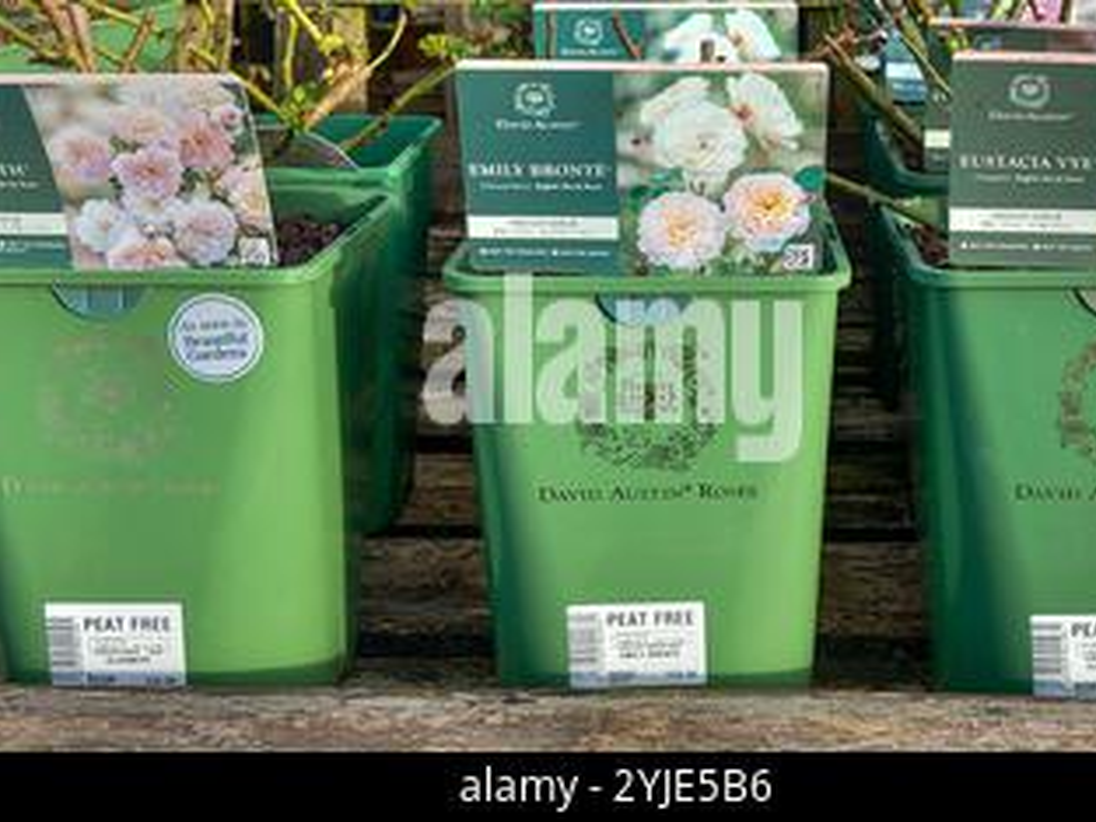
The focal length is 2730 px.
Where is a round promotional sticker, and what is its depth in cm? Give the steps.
Pixel: (215, 337)
Edge pixels: (169, 327), (264, 348)
Apparent span = √((264 - 169)² + (348 - 327)²) = 97 px
Physical span ≈ 5.1 cm
Depth = focal length × physical span / apparent span = 2730 × 5.1 / 97 = 143.5 cm
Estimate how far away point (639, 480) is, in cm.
145.8
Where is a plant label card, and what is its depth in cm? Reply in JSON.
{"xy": [78, 169], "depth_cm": 142.1}
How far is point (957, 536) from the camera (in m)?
1.49
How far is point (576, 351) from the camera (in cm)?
143.2
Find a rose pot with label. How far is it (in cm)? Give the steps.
Pixel: (162, 459)
Edge pixels: (159, 683), (166, 271)
Apparent span = √((166 - 159)² + (683 - 271)²) = 412 px
Physical span ≈ 22.2 cm
Depth = focal length × physical span / apparent span = 2730 × 22.2 / 412 = 147.1 cm
